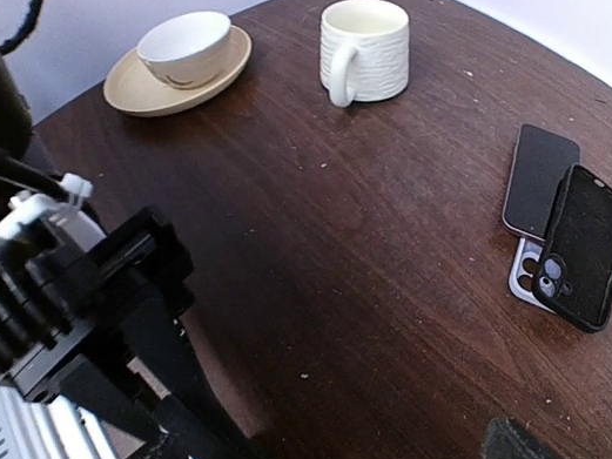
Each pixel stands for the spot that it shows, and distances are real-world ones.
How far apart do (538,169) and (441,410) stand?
0.775 ft

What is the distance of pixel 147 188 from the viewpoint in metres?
0.381

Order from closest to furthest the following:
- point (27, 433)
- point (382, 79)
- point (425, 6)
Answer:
point (27, 433) → point (382, 79) → point (425, 6)

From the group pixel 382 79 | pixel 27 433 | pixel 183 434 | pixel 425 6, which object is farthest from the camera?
pixel 425 6

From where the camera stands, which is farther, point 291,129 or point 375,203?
point 291,129

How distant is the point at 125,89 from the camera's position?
18.45 inches

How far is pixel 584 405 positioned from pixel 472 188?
0.701 feet

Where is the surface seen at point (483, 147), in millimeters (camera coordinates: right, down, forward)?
(179, -84, 371)

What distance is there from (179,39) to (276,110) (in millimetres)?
174

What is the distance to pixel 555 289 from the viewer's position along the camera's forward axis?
25.8cm

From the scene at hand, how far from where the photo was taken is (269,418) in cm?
25.3

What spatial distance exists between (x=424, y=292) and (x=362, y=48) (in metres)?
0.239

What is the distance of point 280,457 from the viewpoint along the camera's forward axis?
0.779 ft

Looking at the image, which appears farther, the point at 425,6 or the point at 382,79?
the point at 425,6

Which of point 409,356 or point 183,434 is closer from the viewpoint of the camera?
point 183,434

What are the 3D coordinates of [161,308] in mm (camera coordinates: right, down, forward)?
(-54, 29, 141)

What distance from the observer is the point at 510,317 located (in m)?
0.273

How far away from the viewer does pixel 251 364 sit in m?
0.276

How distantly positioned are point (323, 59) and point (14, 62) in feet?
1.478

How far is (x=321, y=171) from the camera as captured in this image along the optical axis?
0.369 m

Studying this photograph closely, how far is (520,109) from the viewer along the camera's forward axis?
1.313 feet

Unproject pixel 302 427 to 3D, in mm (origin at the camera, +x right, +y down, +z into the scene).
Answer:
(-4, 134, 248)

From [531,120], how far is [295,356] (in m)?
0.357
